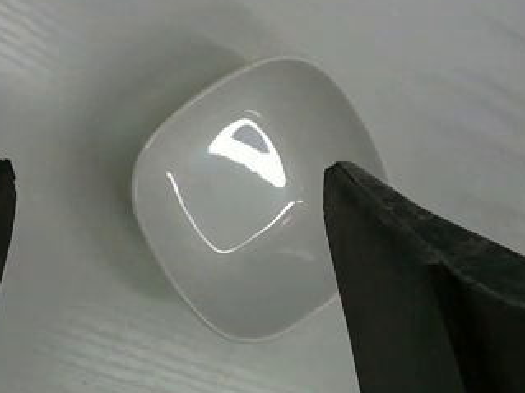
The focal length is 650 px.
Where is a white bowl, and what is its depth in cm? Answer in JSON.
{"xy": [229, 173], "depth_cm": 28.9}
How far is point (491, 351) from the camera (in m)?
0.067
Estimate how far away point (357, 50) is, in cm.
31.4
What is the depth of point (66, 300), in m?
0.272
